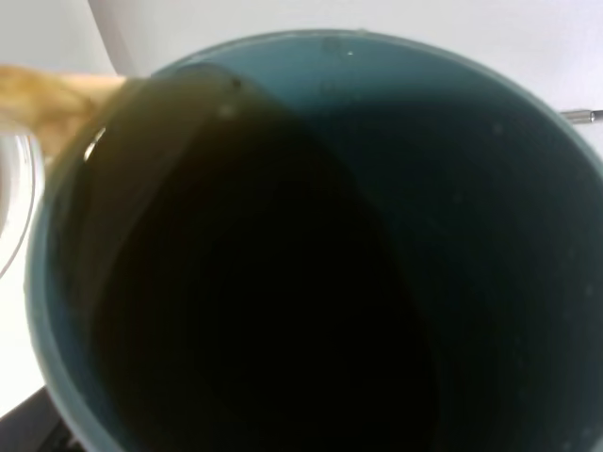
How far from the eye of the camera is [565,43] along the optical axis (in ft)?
1.297

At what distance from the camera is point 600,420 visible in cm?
9.1

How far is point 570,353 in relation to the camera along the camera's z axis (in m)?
0.100

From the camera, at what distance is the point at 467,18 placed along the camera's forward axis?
0.398 metres

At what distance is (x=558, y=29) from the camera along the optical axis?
0.389 meters

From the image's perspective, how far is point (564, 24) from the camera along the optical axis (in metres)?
0.387

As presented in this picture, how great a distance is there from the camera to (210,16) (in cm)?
40.9

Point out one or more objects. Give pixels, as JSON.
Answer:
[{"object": "teal tumbler", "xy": [471, 188]}]
